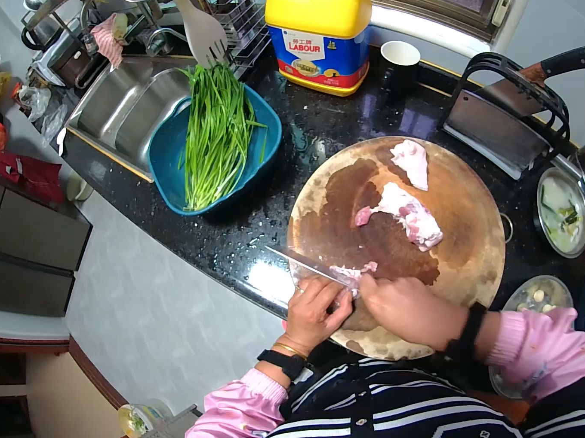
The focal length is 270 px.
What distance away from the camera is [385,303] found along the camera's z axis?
28.1 centimetres

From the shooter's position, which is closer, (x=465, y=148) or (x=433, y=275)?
(x=433, y=275)

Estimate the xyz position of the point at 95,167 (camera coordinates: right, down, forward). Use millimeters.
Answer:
(-595, -144, 623)

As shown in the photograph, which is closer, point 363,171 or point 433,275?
point 433,275

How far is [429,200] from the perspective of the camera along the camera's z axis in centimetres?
40.7

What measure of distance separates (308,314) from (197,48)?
1.647ft

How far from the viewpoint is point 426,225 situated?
34.8 cm

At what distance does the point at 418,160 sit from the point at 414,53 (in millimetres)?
222

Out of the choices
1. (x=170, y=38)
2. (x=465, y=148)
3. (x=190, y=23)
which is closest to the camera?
(x=190, y=23)

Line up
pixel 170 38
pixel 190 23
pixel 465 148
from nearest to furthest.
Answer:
1. pixel 190 23
2. pixel 465 148
3. pixel 170 38

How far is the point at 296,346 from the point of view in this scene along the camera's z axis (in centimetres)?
35.8

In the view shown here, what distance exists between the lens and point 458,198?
1.303 feet

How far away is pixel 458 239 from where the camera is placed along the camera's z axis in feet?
1.25

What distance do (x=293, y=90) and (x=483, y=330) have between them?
1.897ft

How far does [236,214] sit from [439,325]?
1.285ft

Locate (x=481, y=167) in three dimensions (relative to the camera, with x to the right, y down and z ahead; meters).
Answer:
(0.387, -0.102, 0.435)

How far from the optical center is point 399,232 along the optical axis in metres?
0.40

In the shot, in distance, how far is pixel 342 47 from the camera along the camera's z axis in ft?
1.26

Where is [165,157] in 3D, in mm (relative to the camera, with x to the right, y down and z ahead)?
(-265, -124, 495)

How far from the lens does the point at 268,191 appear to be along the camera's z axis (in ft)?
1.65

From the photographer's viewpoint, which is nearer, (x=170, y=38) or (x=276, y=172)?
(x=276, y=172)

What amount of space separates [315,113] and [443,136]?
27.8cm

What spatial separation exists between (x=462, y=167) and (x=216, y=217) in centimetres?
47.9
